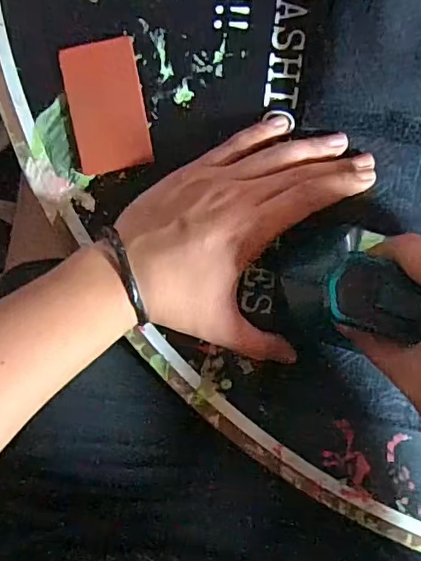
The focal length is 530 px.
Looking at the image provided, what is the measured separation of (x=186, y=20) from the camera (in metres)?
0.36

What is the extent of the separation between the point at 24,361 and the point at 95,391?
0.274 feet

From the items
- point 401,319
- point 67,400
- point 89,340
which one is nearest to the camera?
point 401,319

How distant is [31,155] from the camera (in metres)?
0.38

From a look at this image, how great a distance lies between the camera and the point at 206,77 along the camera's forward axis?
367 millimetres

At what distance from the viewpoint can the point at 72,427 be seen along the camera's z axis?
34.1 centimetres

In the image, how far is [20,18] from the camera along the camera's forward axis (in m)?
0.37

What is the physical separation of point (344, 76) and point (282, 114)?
0.05m

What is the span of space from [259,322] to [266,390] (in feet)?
0.16

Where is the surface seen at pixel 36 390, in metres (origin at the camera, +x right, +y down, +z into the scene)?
(-0.096, 0.061, 0.291)

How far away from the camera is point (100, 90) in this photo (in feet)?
1.21

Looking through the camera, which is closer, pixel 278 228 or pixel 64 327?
pixel 64 327

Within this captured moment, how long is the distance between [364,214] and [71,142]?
0.687 ft

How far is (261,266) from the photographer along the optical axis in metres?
0.37

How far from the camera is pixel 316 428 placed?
375mm

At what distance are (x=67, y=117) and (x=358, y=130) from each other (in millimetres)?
200

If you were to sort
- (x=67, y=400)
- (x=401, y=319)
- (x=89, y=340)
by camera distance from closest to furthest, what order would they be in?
(x=401, y=319), (x=89, y=340), (x=67, y=400)

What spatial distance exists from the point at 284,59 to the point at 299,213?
11.4cm

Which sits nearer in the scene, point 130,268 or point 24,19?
point 130,268

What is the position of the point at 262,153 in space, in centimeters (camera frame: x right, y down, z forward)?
(3.3, -8.1, 34.4)

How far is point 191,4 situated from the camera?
1.196 feet

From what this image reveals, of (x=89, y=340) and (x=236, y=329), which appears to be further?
(x=236, y=329)

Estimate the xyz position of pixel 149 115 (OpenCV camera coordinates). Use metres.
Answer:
(-0.042, -0.114, 0.370)
